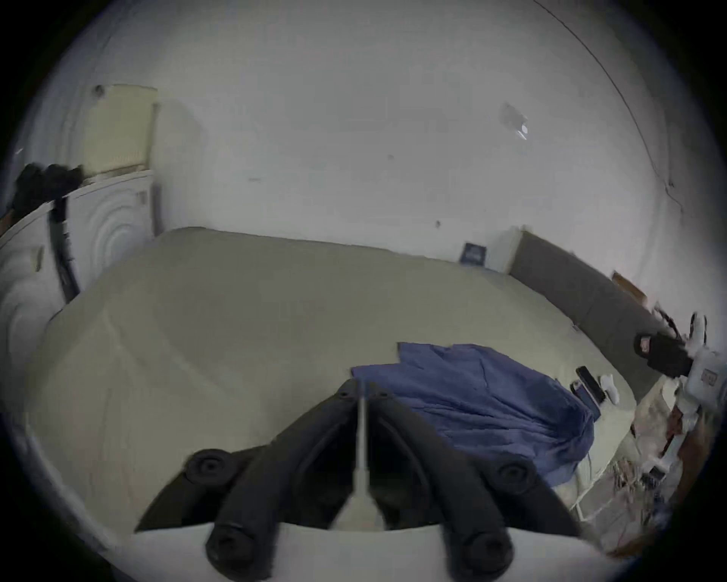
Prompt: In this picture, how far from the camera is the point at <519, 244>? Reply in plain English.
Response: The camera sees the point at <519, 244> at a depth of 43.7 in.

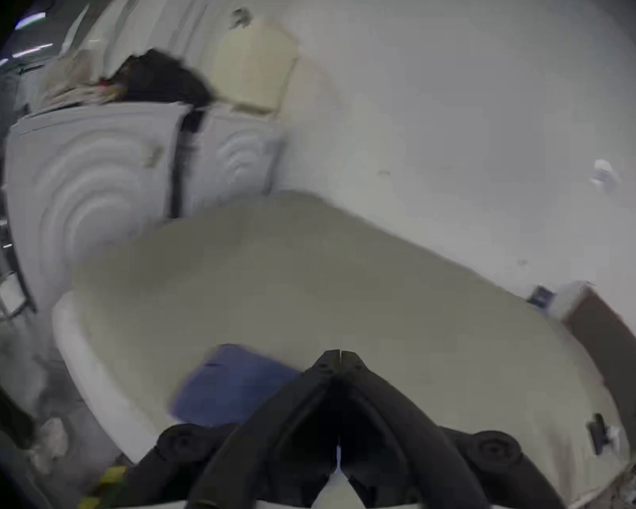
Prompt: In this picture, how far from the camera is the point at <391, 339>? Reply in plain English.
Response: The camera sees the point at <391, 339> at a depth of 18.3 in.

